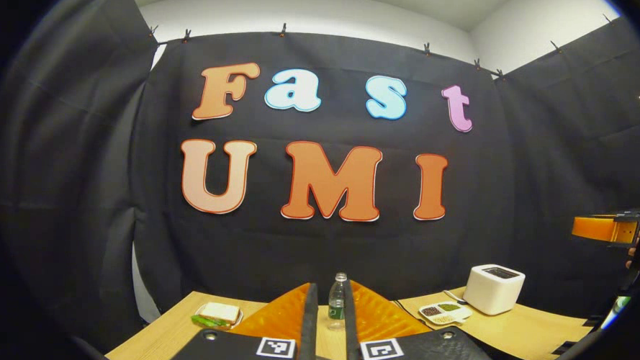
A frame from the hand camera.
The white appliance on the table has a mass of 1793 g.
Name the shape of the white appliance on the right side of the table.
Boxy with rounded corners
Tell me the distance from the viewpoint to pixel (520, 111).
732 millimeters
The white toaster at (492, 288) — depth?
484 millimeters
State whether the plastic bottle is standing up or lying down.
The plastic bottle is standing upright.
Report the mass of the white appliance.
The white appliance has a mass of 1793 g.
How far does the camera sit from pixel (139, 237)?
702 millimeters
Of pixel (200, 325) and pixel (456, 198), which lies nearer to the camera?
Pixel (200, 325)
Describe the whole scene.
A wooden table stands in front of a black cloth backdrop decorated with large colourful letters. On the table are a clear bottle, a white boxy appliance, a divided dish and what looks like bread on something green. The gripper's two orange and black fingers, with black and white markers near them, reach in from the bottom.
